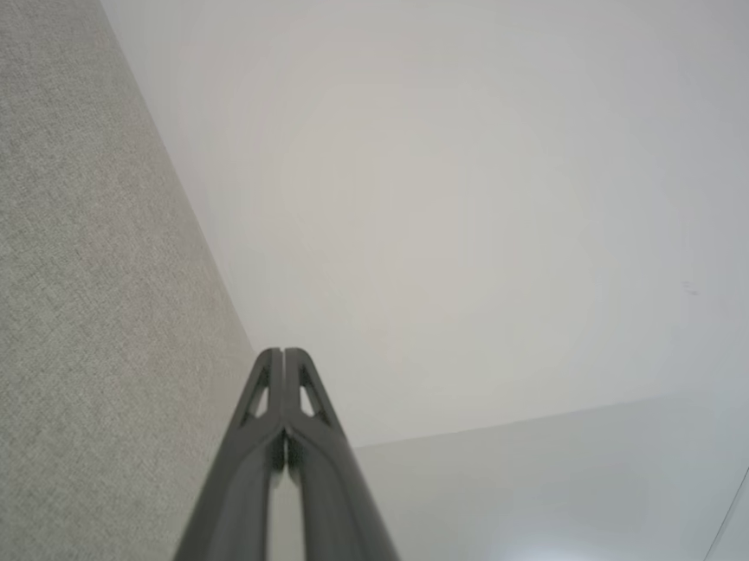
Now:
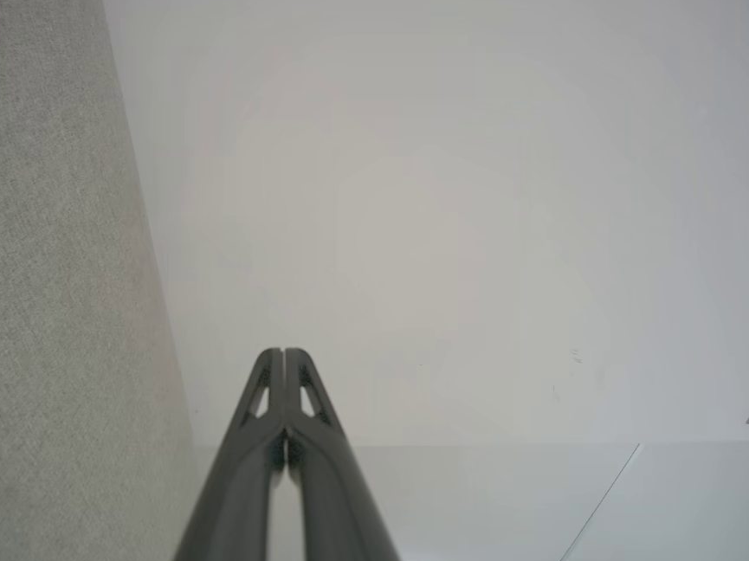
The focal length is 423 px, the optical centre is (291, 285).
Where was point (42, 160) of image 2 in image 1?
[110, 220]
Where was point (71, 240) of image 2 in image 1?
[147, 282]
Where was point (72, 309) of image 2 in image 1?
[160, 341]
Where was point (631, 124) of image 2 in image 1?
[680, 31]
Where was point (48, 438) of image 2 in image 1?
[161, 456]
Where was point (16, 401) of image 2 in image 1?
[128, 426]
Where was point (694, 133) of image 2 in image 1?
out of view
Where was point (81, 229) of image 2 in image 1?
[154, 272]
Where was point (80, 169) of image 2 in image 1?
[143, 220]
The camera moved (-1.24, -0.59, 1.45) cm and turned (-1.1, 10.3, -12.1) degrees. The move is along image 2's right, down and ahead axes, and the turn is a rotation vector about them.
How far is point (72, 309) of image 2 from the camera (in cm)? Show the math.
Match in image 1: (160, 341)
Lens distortion: small
Without the rotation = (160, 341) rotated by (1.1, -10.3, 12.1) degrees = (63, 298)
Shift in y = 298 - 309 = -11 px
Pixels from centre = 298 - 285 = 13 px
Depth = (focal length × move down - pixels from centre × move ahead) / shift = (423 × (-0.59) - 13 × 1.45) / (-11) = (-249.57 - 18.85) / (-11) = -268.42 / (-11) = 24.4 cm
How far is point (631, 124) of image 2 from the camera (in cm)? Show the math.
Match in image 1: (680, 31)
Lens distortion: too large to triangulate
Depth by eye ≈ 40.9 cm
